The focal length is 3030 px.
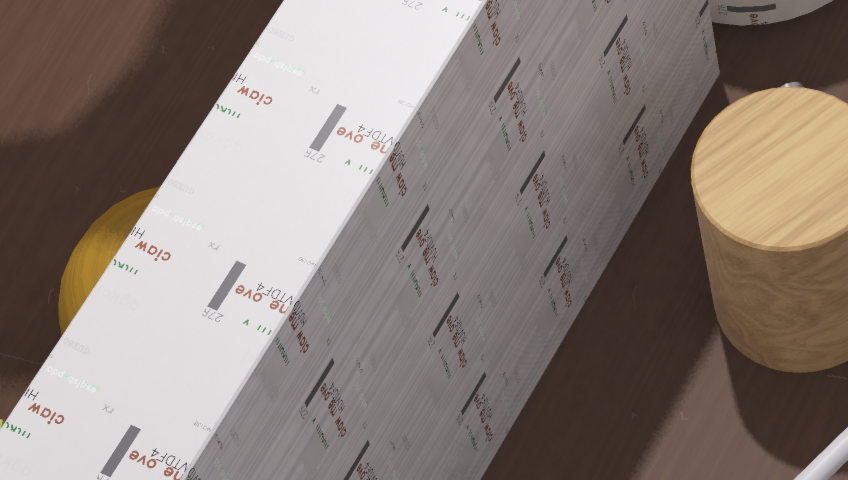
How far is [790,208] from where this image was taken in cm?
86.6

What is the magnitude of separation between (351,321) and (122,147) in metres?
0.238

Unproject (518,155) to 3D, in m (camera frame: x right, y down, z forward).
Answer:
(0.027, -0.024, 0.854)

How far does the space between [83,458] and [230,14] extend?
0.313 meters

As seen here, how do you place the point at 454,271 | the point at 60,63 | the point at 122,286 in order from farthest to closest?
the point at 60,63, the point at 454,271, the point at 122,286

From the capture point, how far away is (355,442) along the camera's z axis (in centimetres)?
82.8

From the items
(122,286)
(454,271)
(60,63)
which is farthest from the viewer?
(60,63)

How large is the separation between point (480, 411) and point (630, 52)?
4.58 inches

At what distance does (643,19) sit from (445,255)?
0.375 feet

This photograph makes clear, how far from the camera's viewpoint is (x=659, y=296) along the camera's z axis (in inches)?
37.41

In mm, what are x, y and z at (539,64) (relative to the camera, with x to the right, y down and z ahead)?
(32, -49, 842)

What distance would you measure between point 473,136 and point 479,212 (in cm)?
3.2

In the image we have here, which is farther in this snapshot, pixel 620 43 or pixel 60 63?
pixel 60 63

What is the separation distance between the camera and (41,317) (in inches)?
38.77

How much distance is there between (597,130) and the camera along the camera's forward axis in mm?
903

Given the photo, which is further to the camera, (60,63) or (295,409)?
(60,63)

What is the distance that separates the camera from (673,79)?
947mm

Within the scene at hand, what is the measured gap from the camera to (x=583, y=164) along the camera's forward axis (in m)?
0.904

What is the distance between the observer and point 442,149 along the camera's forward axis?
0.804 m

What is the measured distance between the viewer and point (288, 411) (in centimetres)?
77.9

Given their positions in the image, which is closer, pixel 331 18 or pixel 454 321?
pixel 331 18

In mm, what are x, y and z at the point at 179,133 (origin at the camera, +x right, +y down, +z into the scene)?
(-82, -36, 1010)

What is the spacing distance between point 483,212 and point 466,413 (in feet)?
0.252
